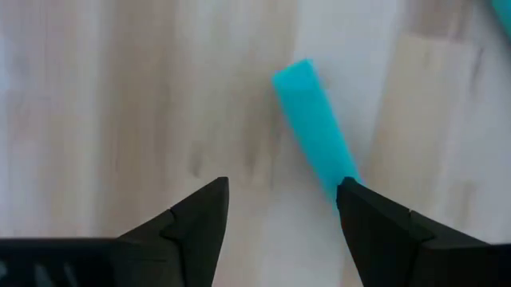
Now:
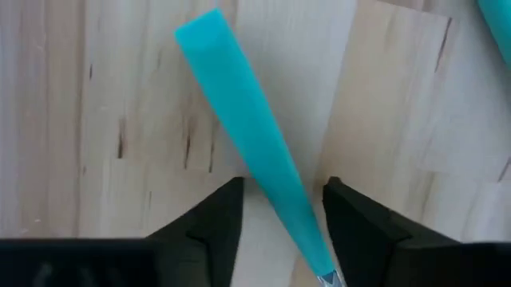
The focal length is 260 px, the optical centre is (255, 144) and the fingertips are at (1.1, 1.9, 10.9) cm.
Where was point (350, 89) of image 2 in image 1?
[392, 109]
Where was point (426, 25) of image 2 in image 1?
[459, 53]
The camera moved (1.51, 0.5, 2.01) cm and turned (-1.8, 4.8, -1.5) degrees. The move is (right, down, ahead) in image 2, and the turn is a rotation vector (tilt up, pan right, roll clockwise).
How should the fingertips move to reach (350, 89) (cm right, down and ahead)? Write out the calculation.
Match in image 1: (392, 109)
Lens distortion: small
With the camera's turn undone = (392, 109) rotated by (1.8, -4.8, 1.5) degrees = (367, 105)
Disparity in x = 367 - 350 = 17 px
Pixels from centre = 367 - 255 = 112 px
Depth = (focal length * move right - pixels from centre * move ahead) / disparity = (260 * 1.51 - 112 * 2.01) / 17 = (392.6 - 225.12) / 17 = 167.48 / 17 = 9.9 cm
Right of the camera = (x - centre x) * depth / focal length = (350 - 255) * 9.9 / 260 = 3.6 cm
Down from the camera = (y - centre y) * depth / focal length = (89 - 144) * 9.9 / 260 = -2.1 cm
Offset = (right, down, depth) - fingertips = (3.6, -2.1, 9.9) - (1.1, 1.9, 10.9) = (2.5, -4.0, -1.0) cm
Between the fingers? no
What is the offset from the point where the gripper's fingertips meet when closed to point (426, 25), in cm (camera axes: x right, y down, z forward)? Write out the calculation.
Match in image 1: (459, 53)
Lens distortion: small
With the camera's turn undone = (459, 53) rotated by (1.8, -4.8, 1.5) degrees = (430, 54)
Disparity in y = 54 - 25 = 29 px
Pixels from centre = 54 - 144 = -90 px
Depth = (focal length * move down - pixels from centre * move ahead) / disparity = (260 * 0.5 - (-90) * 2.01) / 29 = (130 - (-180.9)) / 29 = 310.9 / 29 = 10.7 cm
Right of the camera: about 7.2 cm
Down from the camera: about -5.0 cm
Offset = (right, down, depth) - fingertips = (7.2, -5.0, 10.7) - (1.1, 1.9, 10.9) = (6.1, -6.9, -0.2) cm
Between the fingers? no
